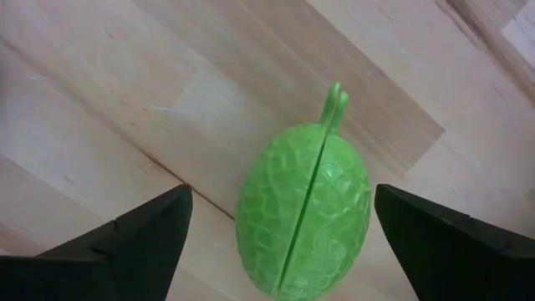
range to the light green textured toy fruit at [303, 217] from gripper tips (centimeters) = 2.1
